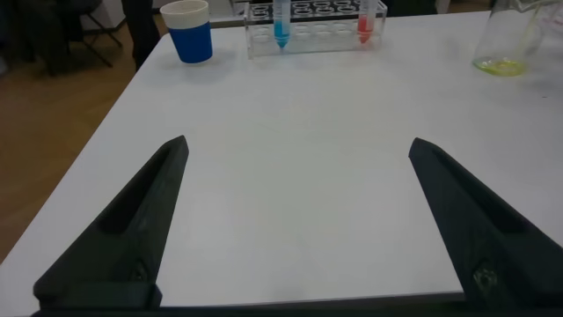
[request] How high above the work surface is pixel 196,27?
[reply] Its height is 2.6 inches.
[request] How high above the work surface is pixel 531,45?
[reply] It's 1.8 inches up.
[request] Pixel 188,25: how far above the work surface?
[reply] Its height is 2.8 inches.
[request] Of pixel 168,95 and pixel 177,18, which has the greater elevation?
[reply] It's pixel 177,18.
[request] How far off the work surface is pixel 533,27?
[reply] It's 2.8 inches up.
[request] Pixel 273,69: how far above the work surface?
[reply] Its height is 0.0 inches.
